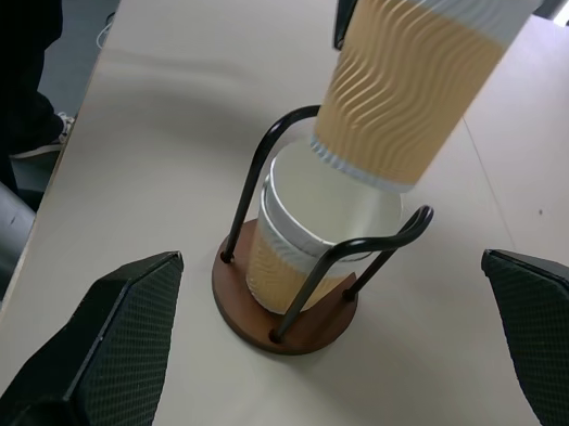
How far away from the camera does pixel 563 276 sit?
3.01 inches

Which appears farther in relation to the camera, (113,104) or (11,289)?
(113,104)

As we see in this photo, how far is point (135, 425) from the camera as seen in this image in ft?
0.235

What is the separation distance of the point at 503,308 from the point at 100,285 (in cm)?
8.4

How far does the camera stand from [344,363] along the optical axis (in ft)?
0.936

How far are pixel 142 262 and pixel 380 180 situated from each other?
11.6cm

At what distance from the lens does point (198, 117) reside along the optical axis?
374mm

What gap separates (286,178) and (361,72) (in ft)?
0.245

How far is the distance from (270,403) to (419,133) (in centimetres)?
18.4

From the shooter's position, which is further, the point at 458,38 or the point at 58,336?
the point at 458,38

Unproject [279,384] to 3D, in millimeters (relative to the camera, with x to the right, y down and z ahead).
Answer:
(-3, 108, 267)

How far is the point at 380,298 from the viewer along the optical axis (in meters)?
0.320

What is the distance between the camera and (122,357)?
69 mm

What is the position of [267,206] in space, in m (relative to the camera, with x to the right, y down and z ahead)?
(-0.008, -0.003, 0.216)

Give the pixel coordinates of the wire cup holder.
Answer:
(283, 312)

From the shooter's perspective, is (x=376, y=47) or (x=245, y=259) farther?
(x=245, y=259)

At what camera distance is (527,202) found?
1.449ft

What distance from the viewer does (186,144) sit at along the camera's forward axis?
1.158 ft

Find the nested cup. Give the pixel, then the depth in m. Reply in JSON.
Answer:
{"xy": [300, 244], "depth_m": 0.206}
